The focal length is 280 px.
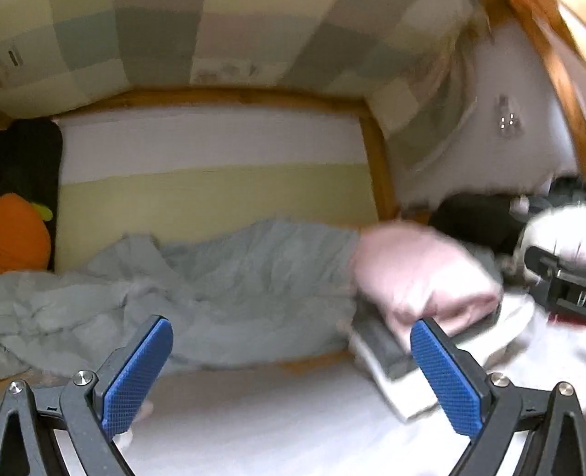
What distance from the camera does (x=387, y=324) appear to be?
30.2 centimetres

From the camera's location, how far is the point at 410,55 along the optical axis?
85.2 cm

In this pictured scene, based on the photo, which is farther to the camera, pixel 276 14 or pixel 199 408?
pixel 276 14

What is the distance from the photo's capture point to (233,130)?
110.0 cm

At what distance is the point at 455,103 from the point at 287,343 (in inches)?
38.88

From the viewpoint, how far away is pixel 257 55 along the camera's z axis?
0.781 metres

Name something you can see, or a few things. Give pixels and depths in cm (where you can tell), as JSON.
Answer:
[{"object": "white mattress sheet", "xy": [272, 434], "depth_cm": 24.6}, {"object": "dark board", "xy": [15, 168]}, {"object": "orange carrot-shaped cushion", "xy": [1, 242]}]

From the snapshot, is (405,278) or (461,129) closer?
(405,278)

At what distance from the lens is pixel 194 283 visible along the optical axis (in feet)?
2.250

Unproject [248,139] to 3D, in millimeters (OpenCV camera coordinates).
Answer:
(-188, -413, 1124)

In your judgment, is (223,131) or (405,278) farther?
(223,131)

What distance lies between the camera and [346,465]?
177mm

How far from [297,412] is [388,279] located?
18.8 cm

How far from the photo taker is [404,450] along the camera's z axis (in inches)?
7.02

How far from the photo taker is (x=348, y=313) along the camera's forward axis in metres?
0.491

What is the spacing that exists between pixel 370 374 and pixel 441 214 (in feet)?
2.017

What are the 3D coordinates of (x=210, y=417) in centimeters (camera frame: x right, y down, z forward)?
(-10.1, 22.1, 28.5)

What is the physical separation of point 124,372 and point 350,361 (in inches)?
15.93
